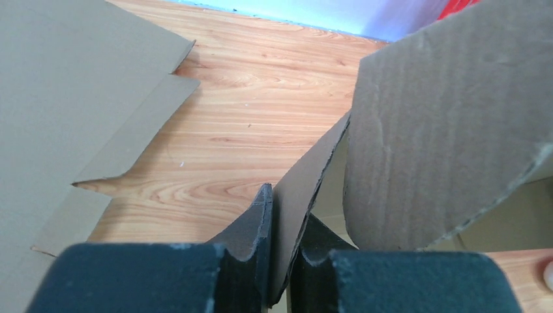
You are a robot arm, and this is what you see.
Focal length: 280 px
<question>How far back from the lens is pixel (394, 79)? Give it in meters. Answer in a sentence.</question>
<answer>Relative to the camera, pixel (394, 79) sits at a depth of 0.08 m.</answer>
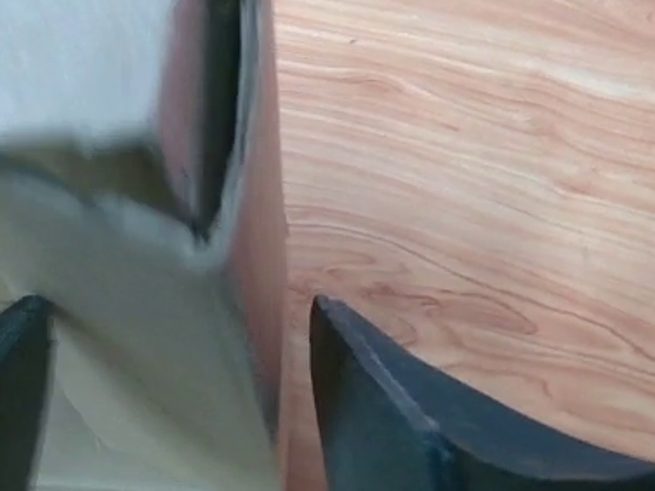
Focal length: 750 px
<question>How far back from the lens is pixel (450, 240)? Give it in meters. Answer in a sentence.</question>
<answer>Relative to the camera, pixel (450, 240) sits at a depth of 0.26 m.</answer>
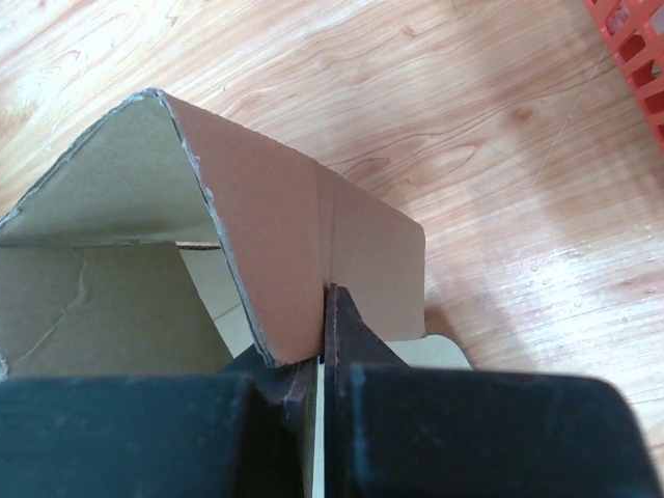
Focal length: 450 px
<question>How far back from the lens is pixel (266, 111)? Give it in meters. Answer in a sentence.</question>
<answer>Relative to the camera, pixel (266, 111) sits at a depth of 0.30 m.</answer>
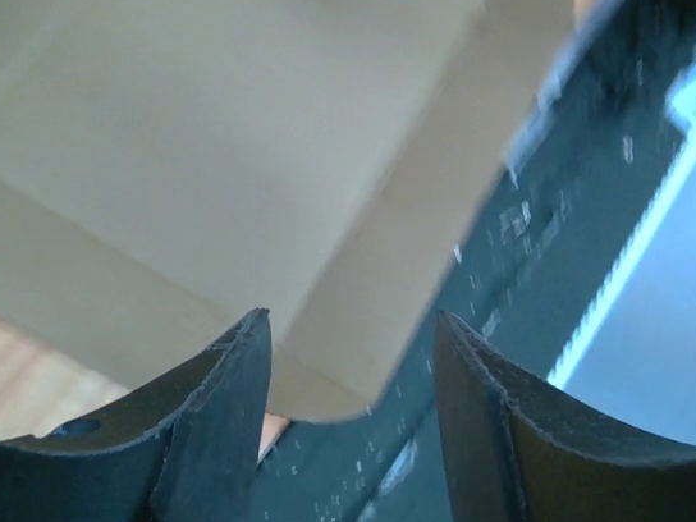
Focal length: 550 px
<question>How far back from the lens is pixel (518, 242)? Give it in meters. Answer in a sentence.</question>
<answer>Relative to the camera, pixel (518, 242) sits at a depth of 0.34 m.</answer>
